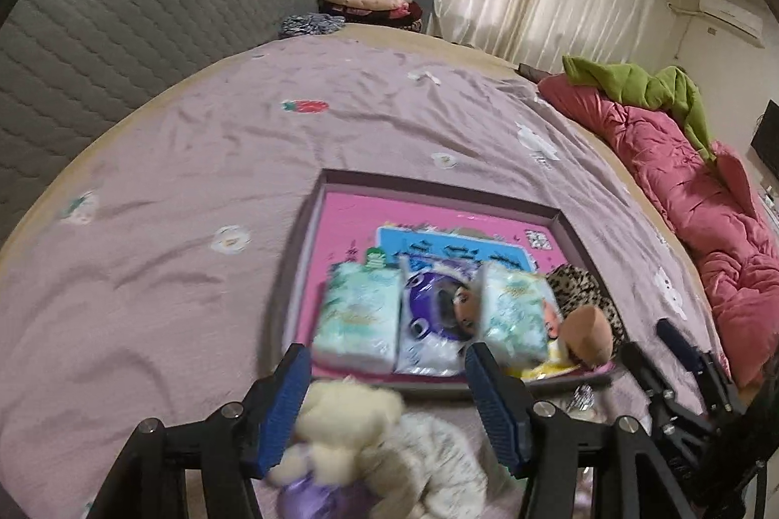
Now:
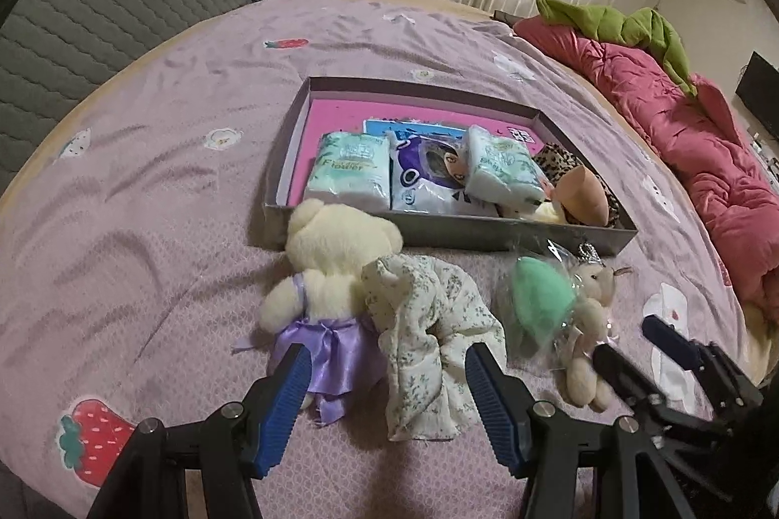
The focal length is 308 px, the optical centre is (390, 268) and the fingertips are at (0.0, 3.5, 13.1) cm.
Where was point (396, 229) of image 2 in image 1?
[397, 400]
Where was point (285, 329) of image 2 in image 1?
[291, 483]
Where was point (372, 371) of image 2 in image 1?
[366, 518]
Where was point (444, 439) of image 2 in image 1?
out of view
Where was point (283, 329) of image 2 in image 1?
[290, 483]
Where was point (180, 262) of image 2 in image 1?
[192, 395]
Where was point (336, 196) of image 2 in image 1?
[342, 358]
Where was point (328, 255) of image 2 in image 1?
[333, 435]
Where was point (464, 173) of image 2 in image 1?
[473, 319]
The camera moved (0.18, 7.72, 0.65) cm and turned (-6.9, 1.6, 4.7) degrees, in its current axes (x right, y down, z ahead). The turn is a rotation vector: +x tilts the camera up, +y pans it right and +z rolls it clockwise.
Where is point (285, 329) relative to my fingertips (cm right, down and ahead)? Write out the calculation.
Same point in image 1: (291, 483)
Lens distortion: too large to triangulate
Estimated depth ≈ 13.7 cm
Right of the camera ≈ -4.9 cm
Down from the camera ≈ 2.9 cm
From the fingertips = (right, down, depth) - fingertips = (-4.9, 2.9, 13.7) - (0.0, 3.5, 13.1) = (-4.9, -0.6, 0.6) cm
Would the fingertips close on that exact spot? maybe
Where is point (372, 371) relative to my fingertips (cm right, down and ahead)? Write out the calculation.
Same point in image 1: (366, 518)
Lens distortion: too large to triangulate
Estimated depth ≈ 14.0 cm
Right of the camera ≈ -0.8 cm
Down from the camera ≈ 4.9 cm
From the fingertips = (right, down, depth) - fingertips = (-0.8, 4.9, 14.0) - (0.0, 3.5, 13.1) = (-0.8, 1.4, 0.9) cm
Would the fingertips close on that exact spot? maybe
